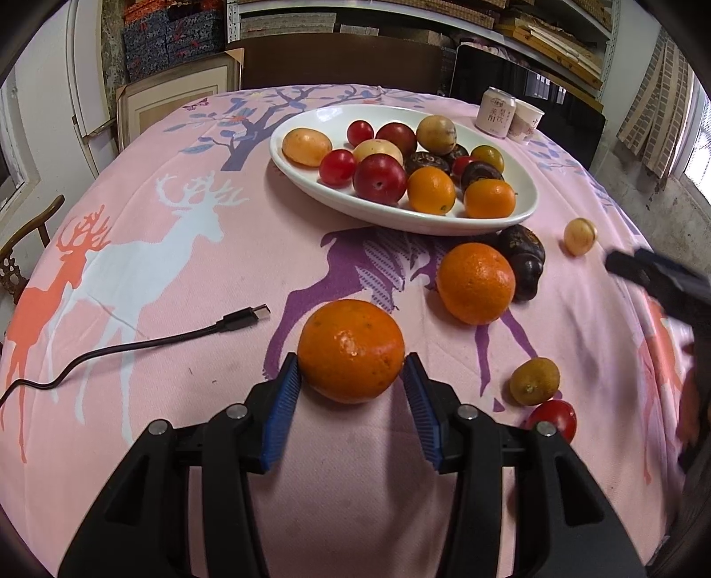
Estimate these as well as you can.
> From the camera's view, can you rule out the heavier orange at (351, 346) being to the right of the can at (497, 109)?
Yes
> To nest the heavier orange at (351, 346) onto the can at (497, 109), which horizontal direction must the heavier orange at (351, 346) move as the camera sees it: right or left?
Right
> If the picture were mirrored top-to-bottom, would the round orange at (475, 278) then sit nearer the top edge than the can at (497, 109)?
Yes
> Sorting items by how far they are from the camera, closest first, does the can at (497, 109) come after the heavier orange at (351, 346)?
Yes
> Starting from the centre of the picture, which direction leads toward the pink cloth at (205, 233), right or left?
Left
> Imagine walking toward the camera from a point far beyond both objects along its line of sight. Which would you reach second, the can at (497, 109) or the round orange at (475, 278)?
The round orange
